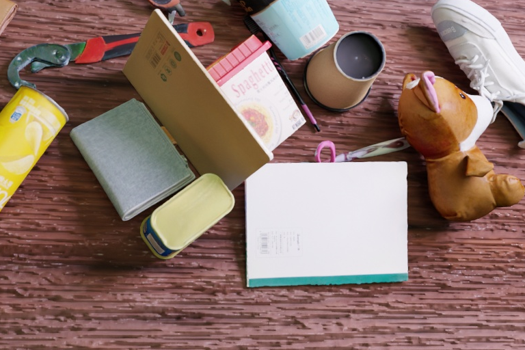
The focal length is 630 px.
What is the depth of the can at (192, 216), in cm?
72.4
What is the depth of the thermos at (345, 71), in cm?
79.5
